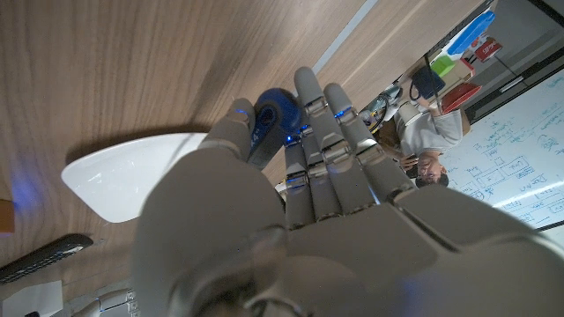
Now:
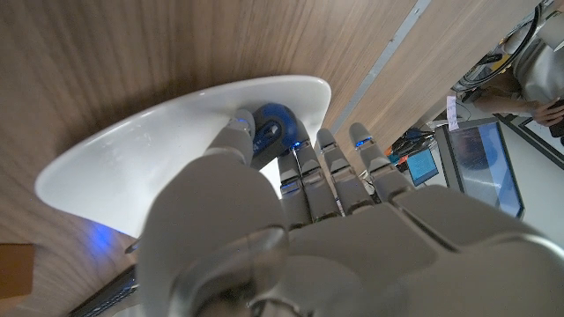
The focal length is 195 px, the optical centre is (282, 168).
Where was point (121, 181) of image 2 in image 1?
[101, 170]
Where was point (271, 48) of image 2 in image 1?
[200, 118]
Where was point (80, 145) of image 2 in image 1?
[94, 153]
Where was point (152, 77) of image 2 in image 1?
[133, 124]
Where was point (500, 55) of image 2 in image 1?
[370, 122]
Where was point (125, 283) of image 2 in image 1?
[57, 248]
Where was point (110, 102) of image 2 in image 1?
[108, 132]
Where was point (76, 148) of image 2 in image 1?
[92, 154]
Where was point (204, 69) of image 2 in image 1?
[161, 123]
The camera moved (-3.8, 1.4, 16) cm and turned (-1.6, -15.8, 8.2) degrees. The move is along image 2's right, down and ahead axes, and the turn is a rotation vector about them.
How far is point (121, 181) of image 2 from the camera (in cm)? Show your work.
Same point in image 1: (101, 170)
Lens distortion: small
Corrected for the turn = (101, 170) rotated by (1.6, 15.8, -8.2) degrees = (184, 182)
Parallax in x = 184 - 121 = 63 px
Pixels from centre = 184 - 282 = -98 px
Depth = (focal length * move right - pixels from centre * move ahead) / parallax = (195 * (-3.8) - (-98) * 16) / 63 = (-741 - (-1568)) / 63 = 827 / 63 = 13.1 cm
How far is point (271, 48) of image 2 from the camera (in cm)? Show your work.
Same point in image 1: (200, 118)
Lens distortion: small, but non-square pixels can throw off triangulation
Depth ~ 13.2 cm
